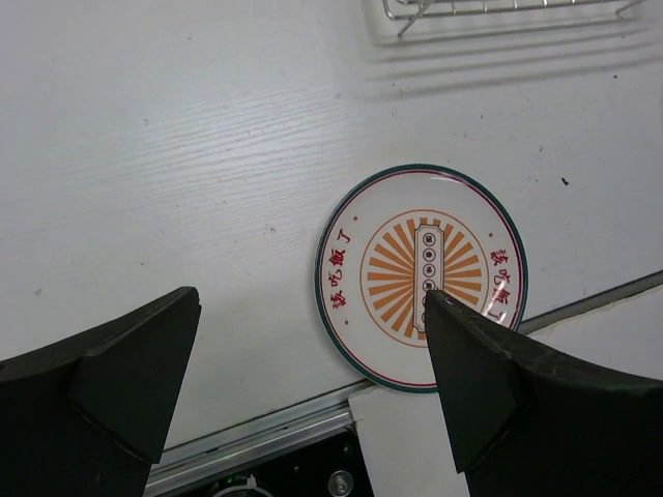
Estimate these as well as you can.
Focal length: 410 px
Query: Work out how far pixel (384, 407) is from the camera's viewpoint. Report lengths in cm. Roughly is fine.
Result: 32 centimetres from the camera.
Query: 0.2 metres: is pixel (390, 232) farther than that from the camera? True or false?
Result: true
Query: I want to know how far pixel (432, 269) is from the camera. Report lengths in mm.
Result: Pixel (432, 269) sits about 339 millimetres away.
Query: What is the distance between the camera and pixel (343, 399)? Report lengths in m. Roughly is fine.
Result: The depth is 0.32 metres.
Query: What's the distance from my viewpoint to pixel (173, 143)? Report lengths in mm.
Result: Roughly 305 millimetres from the viewpoint.
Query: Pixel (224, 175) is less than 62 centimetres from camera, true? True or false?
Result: true
